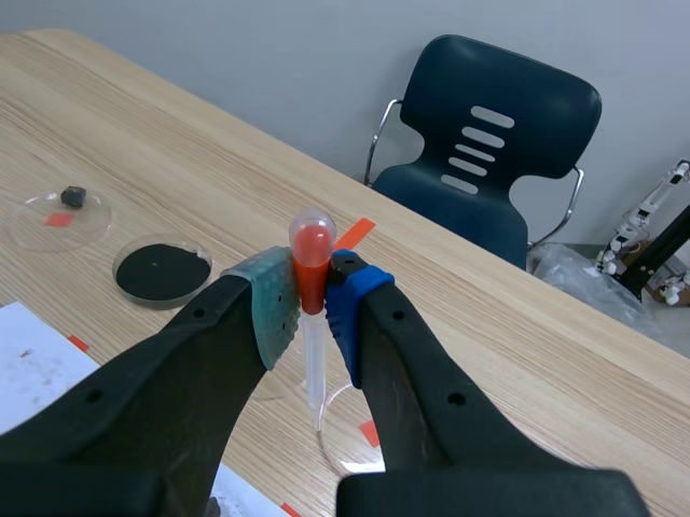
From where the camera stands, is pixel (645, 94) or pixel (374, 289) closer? pixel (374, 289)
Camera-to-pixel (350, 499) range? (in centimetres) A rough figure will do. approximately 4 centimeters
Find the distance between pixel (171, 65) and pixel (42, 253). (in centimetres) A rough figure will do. approximately 81 centimeters
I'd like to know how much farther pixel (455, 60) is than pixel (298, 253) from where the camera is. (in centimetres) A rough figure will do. approximately 88 centimeters
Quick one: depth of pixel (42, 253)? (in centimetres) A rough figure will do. approximately 39 centimeters
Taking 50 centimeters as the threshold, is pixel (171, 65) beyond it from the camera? yes
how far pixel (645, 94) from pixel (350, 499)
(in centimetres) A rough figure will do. approximately 156 centimeters
